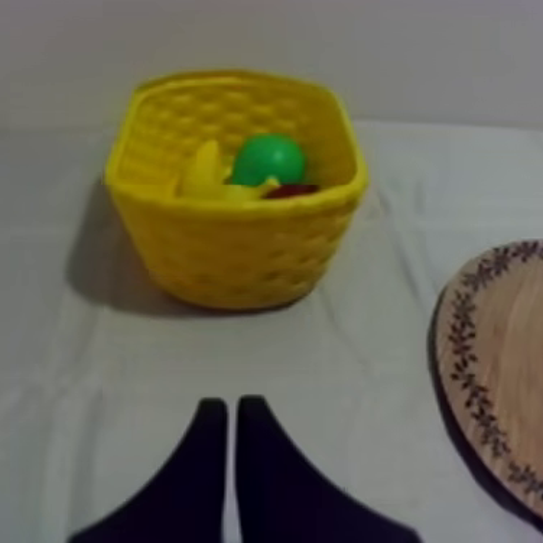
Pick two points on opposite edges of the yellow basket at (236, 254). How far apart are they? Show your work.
Actual size ≈ 17.3 cm
Edge pixels: (107, 165), (351, 213)
Size in the image = √((351 - 107)² + (213 - 165)²) = 249 px
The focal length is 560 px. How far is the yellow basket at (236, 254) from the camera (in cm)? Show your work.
Distance = focal length × actual size / size in the image = 560 × 17.3 / 249 = 38.9 cm
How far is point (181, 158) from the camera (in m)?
0.556
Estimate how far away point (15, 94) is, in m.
0.667
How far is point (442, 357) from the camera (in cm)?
36.9
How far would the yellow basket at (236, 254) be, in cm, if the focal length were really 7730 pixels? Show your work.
Distance = focal length × actual size / size in the image = 7730 × 17.3 / 249 = 537.1 cm
